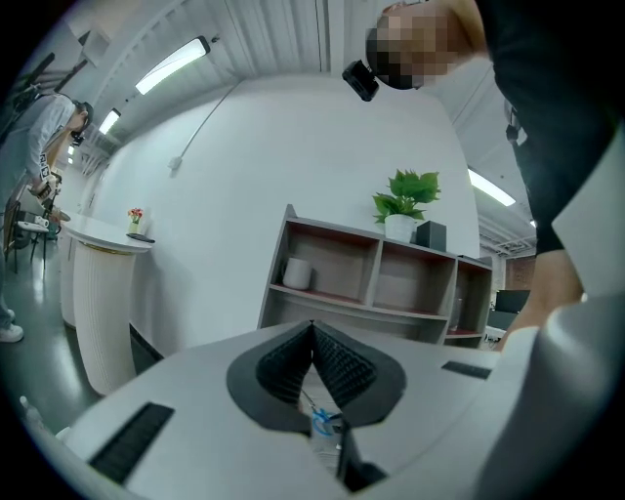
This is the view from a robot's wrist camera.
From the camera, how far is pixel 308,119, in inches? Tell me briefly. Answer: Pixel 308,119 lies at roughly 27.6 inches from the camera.
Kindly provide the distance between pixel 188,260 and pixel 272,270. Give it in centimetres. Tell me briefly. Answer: The distance of pixel 188,260 from pixel 272,270 is about 53.7 centimetres.
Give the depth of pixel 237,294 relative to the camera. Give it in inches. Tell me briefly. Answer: From the lens, pixel 237,294 is about 22.5 inches away.
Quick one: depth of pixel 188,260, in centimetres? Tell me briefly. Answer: Pixel 188,260 is at a depth of 61.9 centimetres.
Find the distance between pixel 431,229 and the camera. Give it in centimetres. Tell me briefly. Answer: In this image, the depth of pixel 431,229 is roughly 44.4 centimetres.
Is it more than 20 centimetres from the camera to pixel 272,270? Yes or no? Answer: Yes
